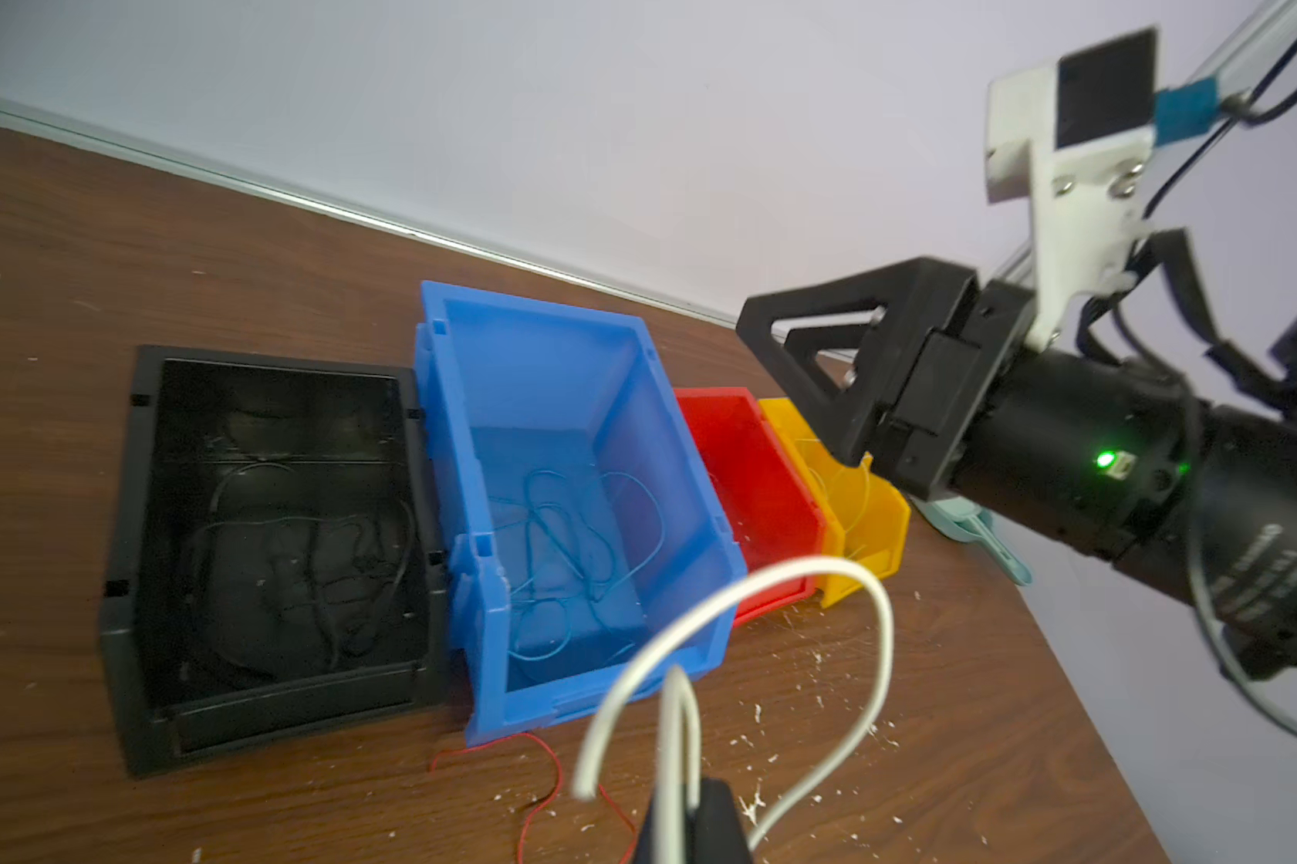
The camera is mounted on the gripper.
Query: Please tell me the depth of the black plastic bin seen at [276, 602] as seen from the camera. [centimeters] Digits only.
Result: 28.6
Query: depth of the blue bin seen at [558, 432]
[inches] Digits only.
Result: 17.5
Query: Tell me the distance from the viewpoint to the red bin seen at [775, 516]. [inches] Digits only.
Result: 18.4
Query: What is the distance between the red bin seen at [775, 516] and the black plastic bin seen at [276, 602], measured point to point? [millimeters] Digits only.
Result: 358
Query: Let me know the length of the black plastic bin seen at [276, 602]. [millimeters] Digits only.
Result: 180
